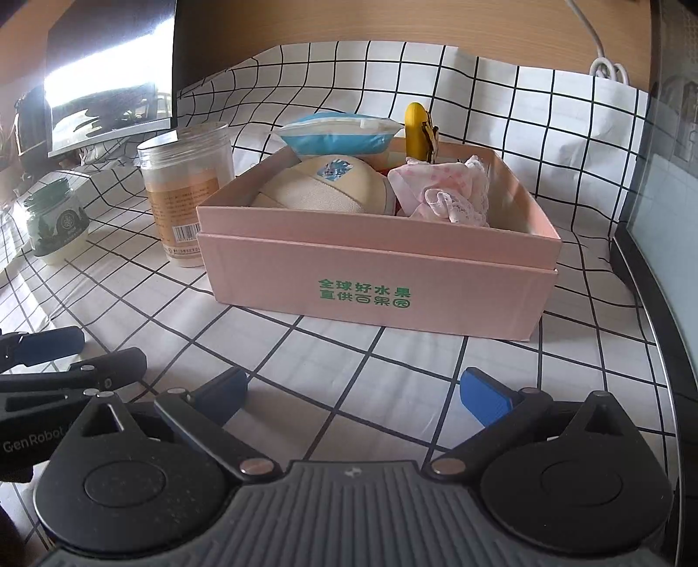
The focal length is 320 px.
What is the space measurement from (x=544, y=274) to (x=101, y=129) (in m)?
0.702

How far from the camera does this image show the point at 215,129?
0.639 feet

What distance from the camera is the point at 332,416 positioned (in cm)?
14.3

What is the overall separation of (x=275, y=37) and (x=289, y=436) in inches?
19.26

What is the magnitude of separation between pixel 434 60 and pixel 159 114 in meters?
0.353

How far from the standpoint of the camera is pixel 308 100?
363 mm

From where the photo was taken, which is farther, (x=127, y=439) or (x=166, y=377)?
(x=166, y=377)

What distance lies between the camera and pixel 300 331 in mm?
185

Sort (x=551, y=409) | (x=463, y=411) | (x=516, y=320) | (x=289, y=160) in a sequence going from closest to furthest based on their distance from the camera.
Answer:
(x=551, y=409), (x=463, y=411), (x=516, y=320), (x=289, y=160)

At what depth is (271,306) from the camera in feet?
0.639

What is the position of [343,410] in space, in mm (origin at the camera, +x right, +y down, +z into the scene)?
(-5, 55, 145)

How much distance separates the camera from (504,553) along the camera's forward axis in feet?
0.108

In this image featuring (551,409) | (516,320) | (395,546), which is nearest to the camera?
(395,546)

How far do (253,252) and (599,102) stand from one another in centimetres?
32.8

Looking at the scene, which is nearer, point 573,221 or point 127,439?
point 127,439

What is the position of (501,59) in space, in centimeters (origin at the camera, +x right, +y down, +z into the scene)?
(16.1, -25.6, 26.1)

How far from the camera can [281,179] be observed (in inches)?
8.15

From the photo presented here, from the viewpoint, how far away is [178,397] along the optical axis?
0.081m

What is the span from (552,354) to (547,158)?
0.216 meters

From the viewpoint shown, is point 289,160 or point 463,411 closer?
point 463,411

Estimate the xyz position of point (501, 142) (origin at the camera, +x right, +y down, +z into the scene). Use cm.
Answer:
(15.9, -16.3, 30.1)

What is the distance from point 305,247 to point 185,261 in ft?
0.418

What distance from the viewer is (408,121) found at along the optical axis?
0.213 m
